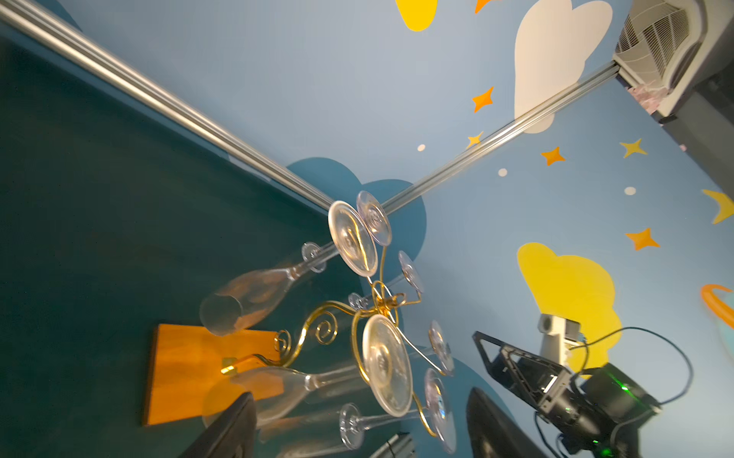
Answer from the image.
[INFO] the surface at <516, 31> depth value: 567mm
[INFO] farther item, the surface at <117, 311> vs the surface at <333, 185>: the surface at <333, 185>
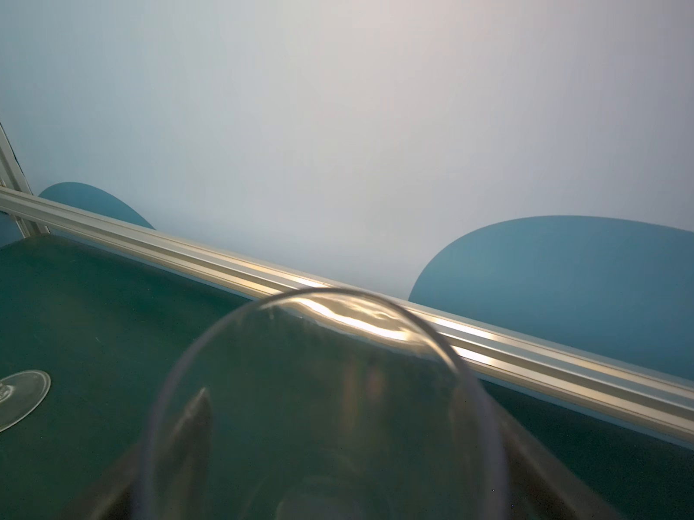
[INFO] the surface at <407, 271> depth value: 328mm
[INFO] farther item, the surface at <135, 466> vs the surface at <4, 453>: the surface at <4, 453>
